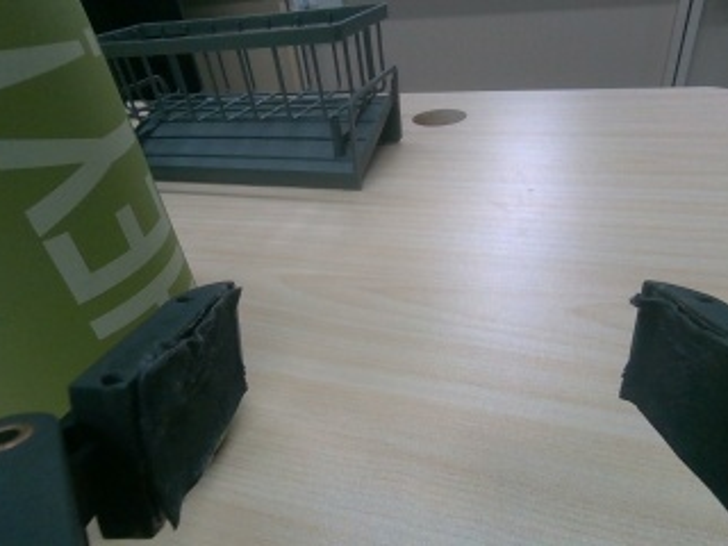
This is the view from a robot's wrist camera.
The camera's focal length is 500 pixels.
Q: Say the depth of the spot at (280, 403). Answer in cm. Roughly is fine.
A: 19 cm.
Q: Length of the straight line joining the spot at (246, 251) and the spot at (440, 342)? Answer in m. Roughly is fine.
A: Around 0.14 m.
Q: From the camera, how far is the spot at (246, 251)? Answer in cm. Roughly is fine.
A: 29 cm or so.
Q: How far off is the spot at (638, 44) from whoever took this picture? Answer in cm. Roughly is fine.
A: Looks like 135 cm.
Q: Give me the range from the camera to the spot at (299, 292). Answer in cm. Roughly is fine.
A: Depth: 25 cm.
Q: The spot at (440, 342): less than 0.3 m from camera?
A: yes
